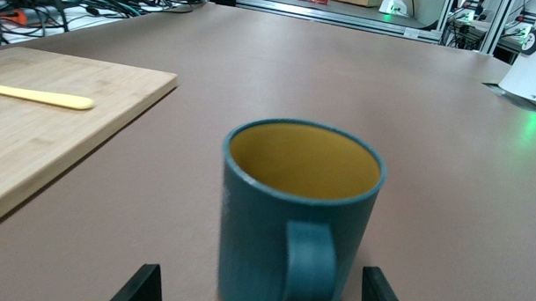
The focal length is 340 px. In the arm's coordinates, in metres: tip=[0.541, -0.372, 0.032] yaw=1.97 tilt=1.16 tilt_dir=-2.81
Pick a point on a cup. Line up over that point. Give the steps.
Cup: at (304, 180)
Where the gripper would land: (262, 271)
Error right in the picture: about 0.022 m
Error up in the picture: about 0.061 m
Picture right, in the arm's axes = (cos(yaw), sin(yaw)) = (cos(1.97), sin(1.97)) = (-0.389, 0.921)
Picture up, in the arm's axes = (-sin(yaw), cos(yaw)) = (-0.921, -0.389)
Move = error right * picture right + error up * picture up = 0.022 * (-0.389, 0.921) + 0.061 * (-0.921, -0.389) = (-0.065, -0.003) m
New position = tip + move = (0.541, -0.372) + (-0.065, -0.003) = (0.476, -0.375) m
Distance to move = sqrt((-0.065)^2 + (-0.003)^2) = 0.065 m
Lined up before the move (within 0.02 m)? 0.065 >= 0.02, so no
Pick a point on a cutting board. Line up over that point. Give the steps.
Cutting board: at (44, 138)
Where the gripper would land: (262, 271)
Error right in the picture: about -0.189 m
Error up in the picture: about 0.137 m
Picture right, in the arm's axes = (cos(yaw), sin(yaw)) = (cos(1.97), sin(1.97)) = (-0.389, 0.921)
Picture up, in the arm's axes = (-sin(yaw), cos(yaw)) = (-0.921, -0.389)
Move = error right * picture right + error up * picture up = -0.189 * (-0.389, 0.921) + 0.137 * (-0.921, -0.389) = (-0.053, -0.227) m
New position = tip + move = (0.541, -0.372) + (-0.053, -0.227) = (0.488, -0.599) m
Distance to move = sqrt((-0.053)^2 + (-0.227)^2) = 0.233 m
Lined up before the move (within 0.02 m)? 0.233 >= 0.02, so no
